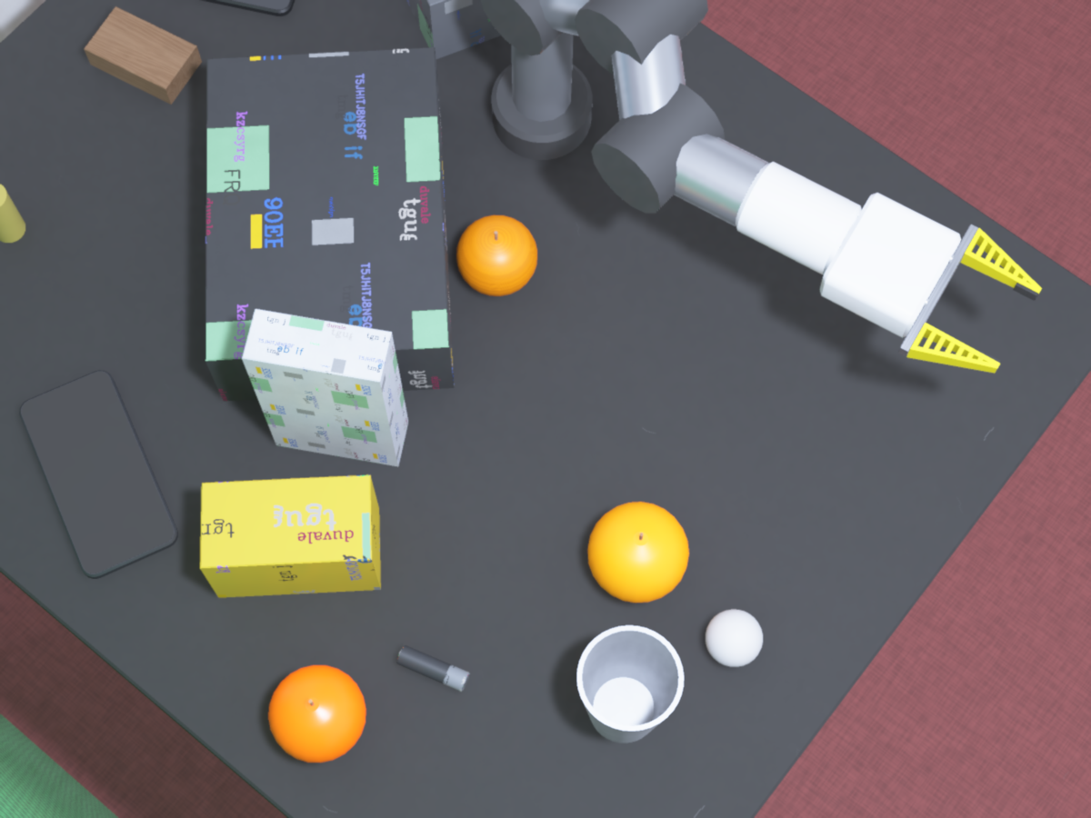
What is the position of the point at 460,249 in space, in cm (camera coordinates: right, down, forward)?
(-6.3, -11.9, 132.1)

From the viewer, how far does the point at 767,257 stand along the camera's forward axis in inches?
53.78

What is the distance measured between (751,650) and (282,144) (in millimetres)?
501

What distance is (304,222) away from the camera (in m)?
1.29

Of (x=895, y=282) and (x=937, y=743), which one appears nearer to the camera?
(x=895, y=282)

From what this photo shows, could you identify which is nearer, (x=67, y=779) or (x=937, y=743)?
(x=67, y=779)

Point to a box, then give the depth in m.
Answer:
(290, 536), 1.203 m

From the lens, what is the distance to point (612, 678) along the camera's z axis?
124.0 centimetres

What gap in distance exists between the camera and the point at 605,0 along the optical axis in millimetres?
1142

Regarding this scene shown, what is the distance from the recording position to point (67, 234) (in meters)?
1.37

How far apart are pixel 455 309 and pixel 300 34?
0.28 m

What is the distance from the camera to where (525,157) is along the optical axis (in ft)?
4.57

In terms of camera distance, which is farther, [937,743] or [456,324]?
[937,743]

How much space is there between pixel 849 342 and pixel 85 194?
0.60 meters

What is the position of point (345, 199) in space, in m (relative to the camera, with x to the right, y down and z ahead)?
(-0.145, -0.153, 1.293)

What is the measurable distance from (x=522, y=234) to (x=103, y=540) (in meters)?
0.38

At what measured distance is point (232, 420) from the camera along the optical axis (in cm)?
131.5

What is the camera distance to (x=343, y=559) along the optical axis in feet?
3.93
